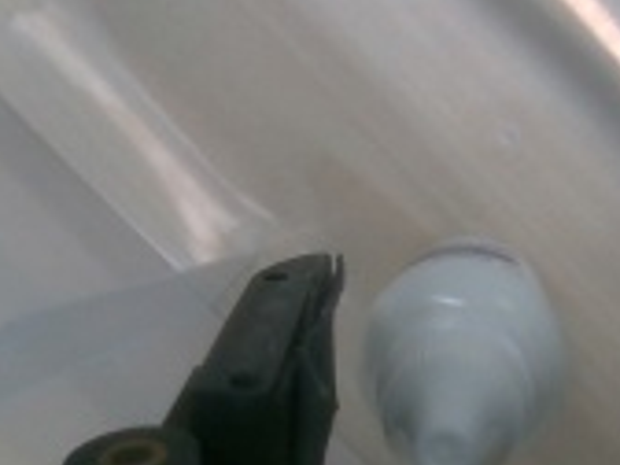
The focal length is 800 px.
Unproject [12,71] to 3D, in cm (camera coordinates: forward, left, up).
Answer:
(18.1, 6.2, 3.4)

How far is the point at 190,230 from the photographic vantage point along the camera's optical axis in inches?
6.96

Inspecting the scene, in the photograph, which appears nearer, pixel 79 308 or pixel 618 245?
pixel 618 245

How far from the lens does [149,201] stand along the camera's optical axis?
17.8cm

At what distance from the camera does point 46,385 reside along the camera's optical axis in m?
0.19

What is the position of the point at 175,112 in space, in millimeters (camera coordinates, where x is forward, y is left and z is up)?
(175, 28, 25)

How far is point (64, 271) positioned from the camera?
0.18m

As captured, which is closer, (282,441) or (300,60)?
(282,441)

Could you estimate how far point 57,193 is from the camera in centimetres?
18.2

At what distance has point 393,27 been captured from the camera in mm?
164

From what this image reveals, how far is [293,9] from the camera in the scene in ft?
0.55

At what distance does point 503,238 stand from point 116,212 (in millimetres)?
83

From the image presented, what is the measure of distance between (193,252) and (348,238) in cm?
3.4

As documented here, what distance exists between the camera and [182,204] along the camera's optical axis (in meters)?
0.18

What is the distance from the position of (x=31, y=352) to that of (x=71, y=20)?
0.07 m

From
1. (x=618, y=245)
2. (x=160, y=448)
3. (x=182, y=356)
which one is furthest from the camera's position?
(x=182, y=356)

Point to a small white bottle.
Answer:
[466,374]
